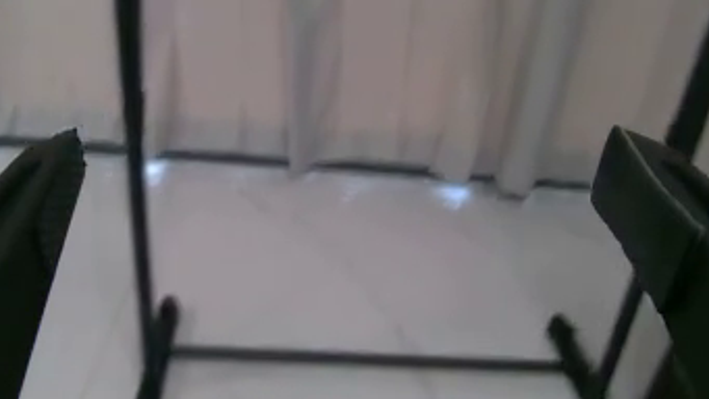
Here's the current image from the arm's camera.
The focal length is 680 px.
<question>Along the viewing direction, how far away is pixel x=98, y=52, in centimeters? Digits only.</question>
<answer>160.0</answer>
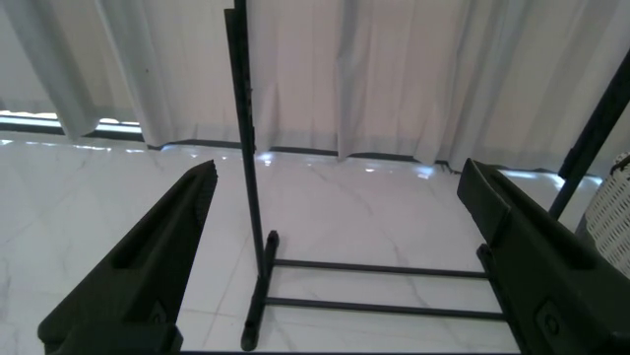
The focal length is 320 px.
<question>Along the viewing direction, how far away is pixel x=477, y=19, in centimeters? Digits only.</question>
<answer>119.8</answer>
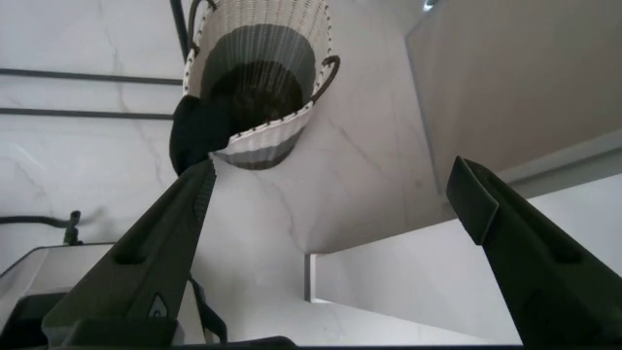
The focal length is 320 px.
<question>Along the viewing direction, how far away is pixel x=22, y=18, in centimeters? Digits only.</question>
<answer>110.0</answer>
